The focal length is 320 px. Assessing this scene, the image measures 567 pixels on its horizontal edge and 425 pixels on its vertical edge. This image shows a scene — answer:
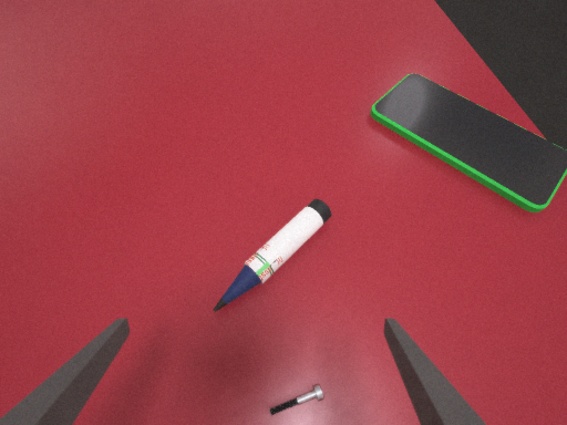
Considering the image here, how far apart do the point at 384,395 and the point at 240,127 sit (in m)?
0.209

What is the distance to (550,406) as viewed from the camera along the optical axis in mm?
165

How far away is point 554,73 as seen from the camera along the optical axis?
1784 mm

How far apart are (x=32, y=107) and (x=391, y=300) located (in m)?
0.317

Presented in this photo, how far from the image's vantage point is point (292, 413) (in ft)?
0.530

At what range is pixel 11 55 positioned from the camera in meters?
0.301

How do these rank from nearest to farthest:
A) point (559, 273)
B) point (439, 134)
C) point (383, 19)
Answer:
1. point (559, 273)
2. point (439, 134)
3. point (383, 19)

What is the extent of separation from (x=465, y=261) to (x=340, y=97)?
0.546ft

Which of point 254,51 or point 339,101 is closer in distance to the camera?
point 339,101

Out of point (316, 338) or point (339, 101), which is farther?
point (339, 101)

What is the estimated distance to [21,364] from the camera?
0.170m

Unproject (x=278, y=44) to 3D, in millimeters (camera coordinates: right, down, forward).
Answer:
(-5, -167, 318)

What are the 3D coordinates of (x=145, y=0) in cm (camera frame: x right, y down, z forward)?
(-15.3, -23.5, 35.5)

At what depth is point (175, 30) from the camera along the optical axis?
1.074 feet

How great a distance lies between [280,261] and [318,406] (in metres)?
0.077

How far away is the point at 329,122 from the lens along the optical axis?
10.46 inches

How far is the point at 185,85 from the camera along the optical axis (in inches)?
11.21
